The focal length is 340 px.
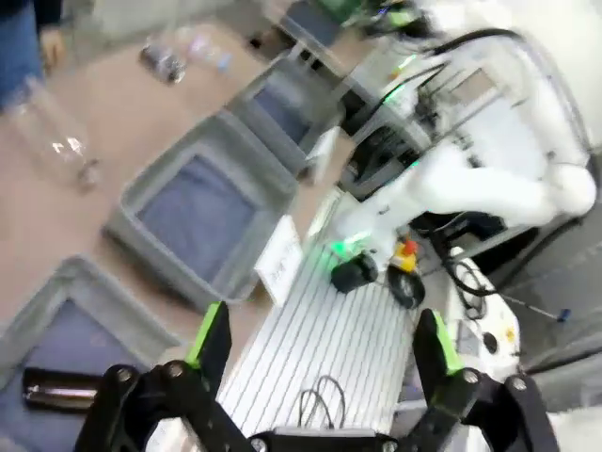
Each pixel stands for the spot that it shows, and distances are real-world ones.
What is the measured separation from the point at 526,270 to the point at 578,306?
0.71 meters

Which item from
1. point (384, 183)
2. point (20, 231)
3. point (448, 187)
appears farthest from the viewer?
point (384, 183)

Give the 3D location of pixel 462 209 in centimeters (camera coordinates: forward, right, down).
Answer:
(73.1, 37.4, -5.0)

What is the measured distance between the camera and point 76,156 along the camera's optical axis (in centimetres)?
48.5

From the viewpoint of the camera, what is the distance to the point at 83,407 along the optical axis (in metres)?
0.33

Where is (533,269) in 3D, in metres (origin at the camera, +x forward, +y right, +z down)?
(2.698, 2.207, 0.367)

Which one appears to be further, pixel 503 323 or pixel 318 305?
pixel 503 323

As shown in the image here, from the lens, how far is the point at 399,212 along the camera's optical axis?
0.86 metres

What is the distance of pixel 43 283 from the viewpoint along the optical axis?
0.999 ft

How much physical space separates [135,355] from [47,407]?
152 millimetres

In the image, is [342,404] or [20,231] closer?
[20,231]

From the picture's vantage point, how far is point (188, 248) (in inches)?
21.24

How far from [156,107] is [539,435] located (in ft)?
2.42

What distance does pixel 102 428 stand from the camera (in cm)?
6.8

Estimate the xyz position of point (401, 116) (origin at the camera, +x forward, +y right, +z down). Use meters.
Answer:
(1.732, 0.545, -0.622)

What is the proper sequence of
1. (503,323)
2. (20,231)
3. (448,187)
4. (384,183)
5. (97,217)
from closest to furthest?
1. (20,231)
2. (97,217)
3. (448,187)
4. (503,323)
5. (384,183)

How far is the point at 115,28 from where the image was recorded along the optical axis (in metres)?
1.75

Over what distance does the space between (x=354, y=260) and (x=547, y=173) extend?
0.54 m

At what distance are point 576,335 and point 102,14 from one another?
13.793 feet

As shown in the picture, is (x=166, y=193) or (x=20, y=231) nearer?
(x=20, y=231)

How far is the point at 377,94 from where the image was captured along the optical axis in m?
1.74

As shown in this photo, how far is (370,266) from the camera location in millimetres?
897

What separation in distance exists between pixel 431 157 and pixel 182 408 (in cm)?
81.9
